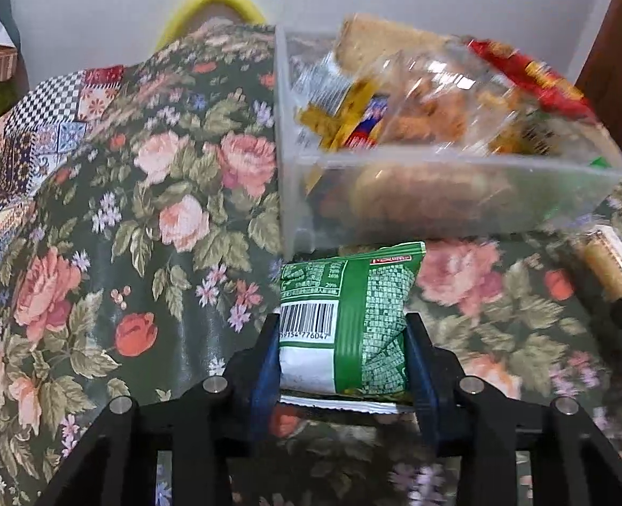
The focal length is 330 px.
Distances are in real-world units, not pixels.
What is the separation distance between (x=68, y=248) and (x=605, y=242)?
0.338m

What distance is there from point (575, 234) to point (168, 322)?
299 millimetres

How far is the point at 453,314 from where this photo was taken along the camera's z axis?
0.162 metres

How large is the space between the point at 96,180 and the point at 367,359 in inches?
8.69

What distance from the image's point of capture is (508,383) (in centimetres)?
13.6

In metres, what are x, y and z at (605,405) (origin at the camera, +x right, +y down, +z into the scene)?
(0.170, 0.095, 0.119)

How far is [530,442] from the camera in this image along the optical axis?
0.188 ft

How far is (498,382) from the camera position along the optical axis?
0.447 feet

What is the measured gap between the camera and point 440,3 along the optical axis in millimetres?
1081

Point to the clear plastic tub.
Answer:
(452, 209)

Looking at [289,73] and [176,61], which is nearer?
[289,73]

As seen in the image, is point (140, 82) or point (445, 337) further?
point (140, 82)

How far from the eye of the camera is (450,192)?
0.509 feet

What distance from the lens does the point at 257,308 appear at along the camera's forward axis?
168 millimetres

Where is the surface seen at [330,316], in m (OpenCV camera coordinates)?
(0.006, 0.021, 0.108)

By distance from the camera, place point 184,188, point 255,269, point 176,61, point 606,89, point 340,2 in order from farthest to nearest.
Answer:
1. point 606,89
2. point 340,2
3. point 176,61
4. point 184,188
5. point 255,269

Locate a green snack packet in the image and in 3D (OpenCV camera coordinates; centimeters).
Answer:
[353, 321], at (1.4, 2.3, 10.6)

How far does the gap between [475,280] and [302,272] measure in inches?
4.40

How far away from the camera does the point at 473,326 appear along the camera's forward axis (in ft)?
0.516
